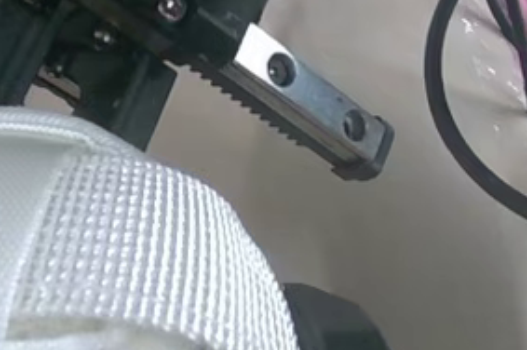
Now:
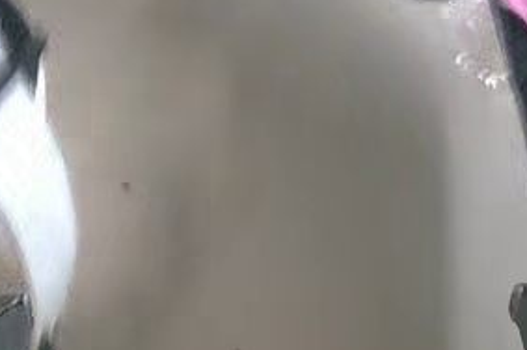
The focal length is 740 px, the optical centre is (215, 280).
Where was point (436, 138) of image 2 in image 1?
[512, 308]
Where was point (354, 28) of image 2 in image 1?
[425, 180]
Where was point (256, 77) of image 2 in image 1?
[345, 255]
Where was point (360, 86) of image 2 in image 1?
[438, 253]
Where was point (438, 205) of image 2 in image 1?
out of view
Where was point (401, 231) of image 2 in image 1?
out of view
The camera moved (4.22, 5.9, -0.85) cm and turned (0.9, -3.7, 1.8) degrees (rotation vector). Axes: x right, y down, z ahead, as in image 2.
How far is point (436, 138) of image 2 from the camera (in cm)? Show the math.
Same point in image 1: (512, 308)
Lens distortion: small
With the camera's turn undone = (512, 308) rotated by (-0.9, 3.7, -1.8) degrees = (570, 310)
Shift in y = 310 - 138 = 172 px
Pixels from centre = 310 - 280 = 30 px
Depth = (focal length * move down - pixels from centre * move ahead) / shift = (740 * 5.9 - 30 * (-0.85)) / 172 = (4366 - (-25.5)) / 172 = 4391.5 / 172 = 25.5 cm
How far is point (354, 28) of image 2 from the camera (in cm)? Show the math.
Same point in image 1: (425, 180)
Lens distortion: small
With the camera's turn undone = (425, 180) rotated by (-0.9, 3.7, -1.8) degrees = (474, 182)
Shift in y = 182 - 28 = 154 px
Pixels from centre = 182 - 280 = -98 px
Depth = (focal length * move down - pixels from centre * move ahead) / shift = (740 * 5.9 - (-98) * (-0.85)) / 154 = (4366 - 83.3) / 154 = 4282.7 / 154 = 27.8 cm
